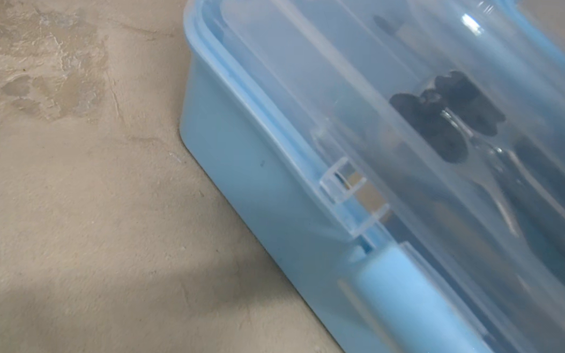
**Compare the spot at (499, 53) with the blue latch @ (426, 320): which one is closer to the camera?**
blue latch @ (426, 320)

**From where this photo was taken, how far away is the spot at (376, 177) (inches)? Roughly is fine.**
5

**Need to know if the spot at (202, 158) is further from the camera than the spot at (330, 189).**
Yes

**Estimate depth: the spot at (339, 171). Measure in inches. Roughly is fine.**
5

